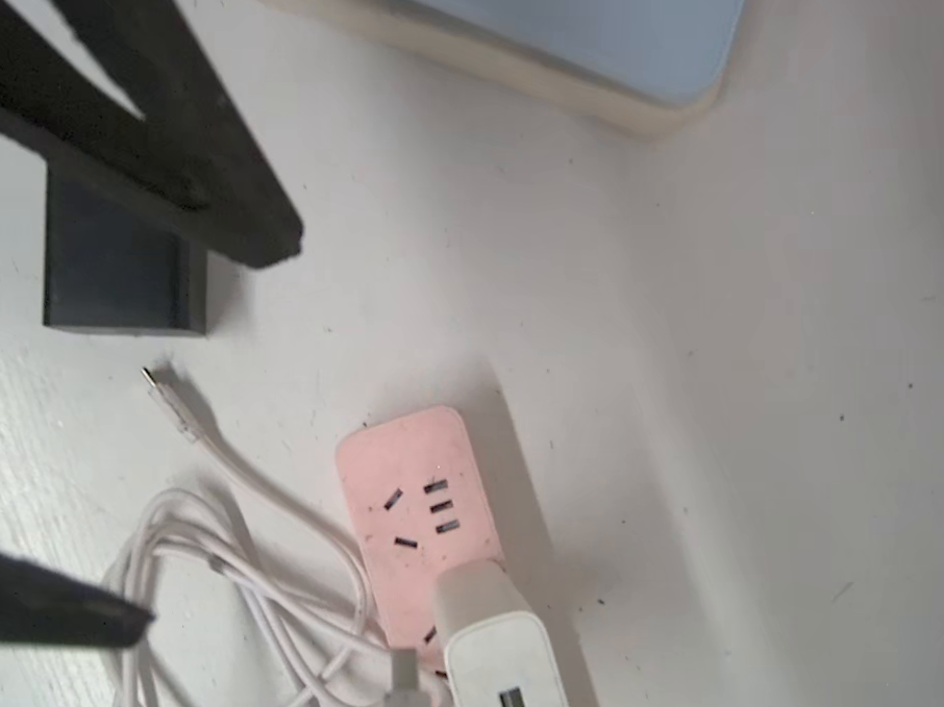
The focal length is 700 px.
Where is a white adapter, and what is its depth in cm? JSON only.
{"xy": [505, 682], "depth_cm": 16.8}
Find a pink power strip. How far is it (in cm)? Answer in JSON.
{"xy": [415, 496], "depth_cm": 22.7}
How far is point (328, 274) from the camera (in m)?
0.253
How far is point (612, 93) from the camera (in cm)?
23.6
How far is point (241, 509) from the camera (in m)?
0.252
